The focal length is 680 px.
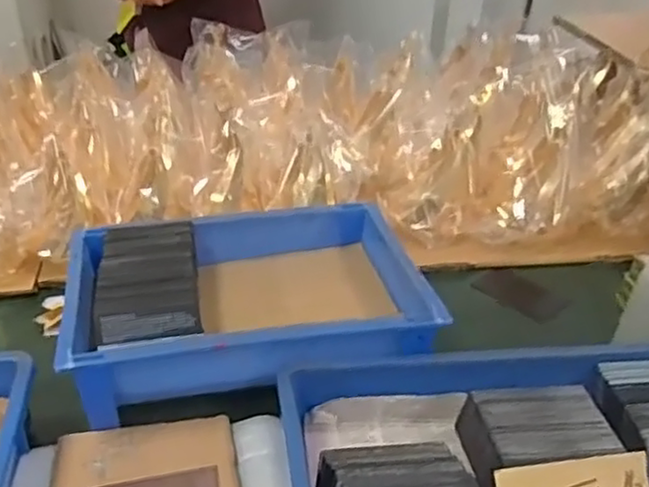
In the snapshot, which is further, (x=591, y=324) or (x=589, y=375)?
(x=591, y=324)

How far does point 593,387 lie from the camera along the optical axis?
0.536 metres

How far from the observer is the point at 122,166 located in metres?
0.760

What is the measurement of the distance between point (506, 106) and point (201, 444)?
1.853 ft

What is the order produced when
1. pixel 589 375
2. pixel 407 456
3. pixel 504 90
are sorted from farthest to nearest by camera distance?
1. pixel 504 90
2. pixel 589 375
3. pixel 407 456

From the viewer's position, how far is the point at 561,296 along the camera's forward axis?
72.2cm

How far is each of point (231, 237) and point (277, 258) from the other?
0.051 meters

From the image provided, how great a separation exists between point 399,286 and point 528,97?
1.153ft

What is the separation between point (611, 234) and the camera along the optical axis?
0.798 m

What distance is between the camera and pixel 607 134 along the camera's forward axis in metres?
0.884

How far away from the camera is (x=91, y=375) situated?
1.636 ft

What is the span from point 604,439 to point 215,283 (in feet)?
1.172

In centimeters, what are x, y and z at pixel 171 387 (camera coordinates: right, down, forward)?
(-12.1, 11.4, 51.8)

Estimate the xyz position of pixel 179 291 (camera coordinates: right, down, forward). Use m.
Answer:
(-0.124, 0.042, 0.568)

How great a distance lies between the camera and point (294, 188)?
730mm

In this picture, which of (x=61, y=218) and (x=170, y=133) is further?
(x=170, y=133)

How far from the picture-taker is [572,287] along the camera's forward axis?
731mm

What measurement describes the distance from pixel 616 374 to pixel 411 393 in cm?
15.1

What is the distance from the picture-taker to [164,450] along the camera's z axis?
498 millimetres

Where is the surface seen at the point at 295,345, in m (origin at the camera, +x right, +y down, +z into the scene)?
(-0.023, 0.081, 0.533)

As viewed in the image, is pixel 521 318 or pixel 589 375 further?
pixel 521 318

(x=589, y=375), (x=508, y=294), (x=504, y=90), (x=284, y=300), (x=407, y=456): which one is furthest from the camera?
(x=504, y=90)

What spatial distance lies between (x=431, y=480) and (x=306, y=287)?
259 mm
